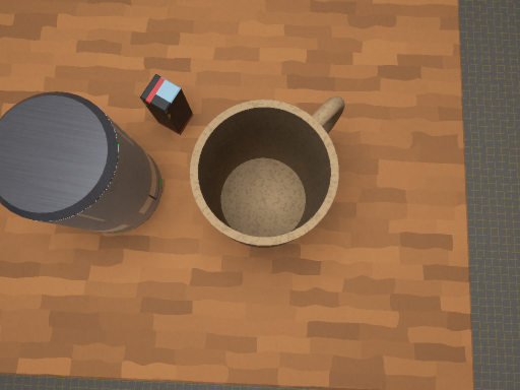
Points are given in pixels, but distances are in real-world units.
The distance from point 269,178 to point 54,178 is 6 inches.
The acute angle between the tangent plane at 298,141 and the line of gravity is 1 degree.
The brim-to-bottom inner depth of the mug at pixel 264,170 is 4 inches.
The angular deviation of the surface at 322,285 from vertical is 90 degrees.
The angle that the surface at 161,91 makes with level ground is 0 degrees.
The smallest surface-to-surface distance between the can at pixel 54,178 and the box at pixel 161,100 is 1 inch.
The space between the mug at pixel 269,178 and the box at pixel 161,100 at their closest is 2 inches.
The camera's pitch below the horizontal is 81 degrees.
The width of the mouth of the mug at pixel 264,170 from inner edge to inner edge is 3 inches.
